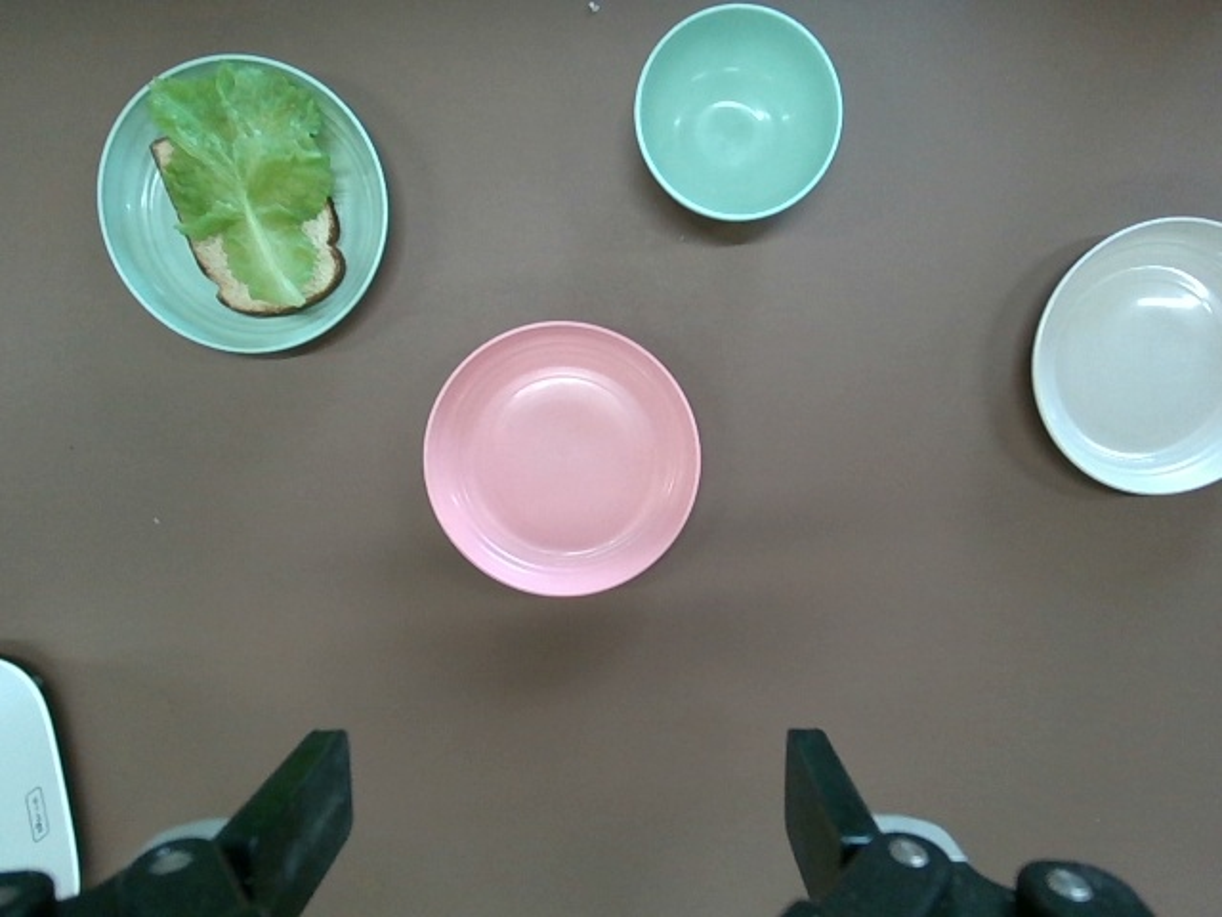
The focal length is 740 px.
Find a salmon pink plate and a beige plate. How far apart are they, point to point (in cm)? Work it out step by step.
Salmon pink plate: pixel (564, 457), depth ≈ 55.0 cm
Beige plate: pixel (1140, 352), depth ≈ 53.4 cm
Gap in the image plane ≈ 42.8 cm
Depth gap = 55.0 − 53.4 = 1.6 cm
Total distance = √(gap in the image plane² + depth gap²) = √(42.8² + 1.6²) = 42.8 cm
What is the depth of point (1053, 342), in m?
0.53
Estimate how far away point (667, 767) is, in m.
0.58
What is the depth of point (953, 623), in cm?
56.6
